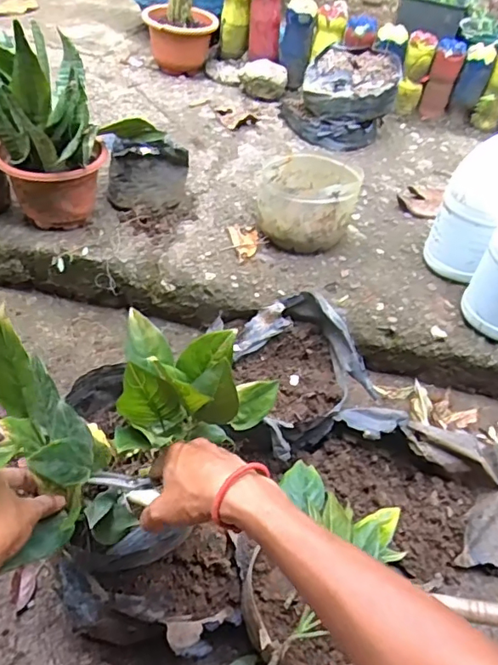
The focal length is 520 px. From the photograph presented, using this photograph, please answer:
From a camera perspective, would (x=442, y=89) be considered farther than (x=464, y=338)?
Yes

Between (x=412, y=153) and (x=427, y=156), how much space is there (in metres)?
0.04

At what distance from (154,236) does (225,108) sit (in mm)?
619

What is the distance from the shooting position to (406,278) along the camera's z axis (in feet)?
3.58

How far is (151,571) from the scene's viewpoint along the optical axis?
66.2cm

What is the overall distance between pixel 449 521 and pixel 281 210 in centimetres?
62.3

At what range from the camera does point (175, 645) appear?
599mm

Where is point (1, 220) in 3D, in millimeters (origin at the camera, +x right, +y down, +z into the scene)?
(-488, -220, 1027)

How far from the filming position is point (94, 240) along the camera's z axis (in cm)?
101.4

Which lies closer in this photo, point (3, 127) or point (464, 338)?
point (3, 127)

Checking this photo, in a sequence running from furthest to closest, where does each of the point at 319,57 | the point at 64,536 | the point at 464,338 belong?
the point at 319,57 > the point at 464,338 > the point at 64,536

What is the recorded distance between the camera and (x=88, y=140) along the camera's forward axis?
0.91 m

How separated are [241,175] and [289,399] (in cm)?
65.0

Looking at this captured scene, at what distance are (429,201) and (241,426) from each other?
0.96 meters

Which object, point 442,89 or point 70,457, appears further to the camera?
point 442,89

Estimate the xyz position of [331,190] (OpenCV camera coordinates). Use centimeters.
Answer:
(15.7, -27.3, 100.1)

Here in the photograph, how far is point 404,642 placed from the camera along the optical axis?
0.28 meters

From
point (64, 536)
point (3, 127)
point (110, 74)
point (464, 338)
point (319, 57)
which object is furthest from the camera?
point (110, 74)

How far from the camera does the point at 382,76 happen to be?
1.35m

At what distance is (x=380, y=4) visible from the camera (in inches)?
90.84

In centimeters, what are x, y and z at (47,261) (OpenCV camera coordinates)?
(-38.9, -13.7, 100.6)

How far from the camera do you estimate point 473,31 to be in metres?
1.53

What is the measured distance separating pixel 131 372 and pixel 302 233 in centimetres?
67.6
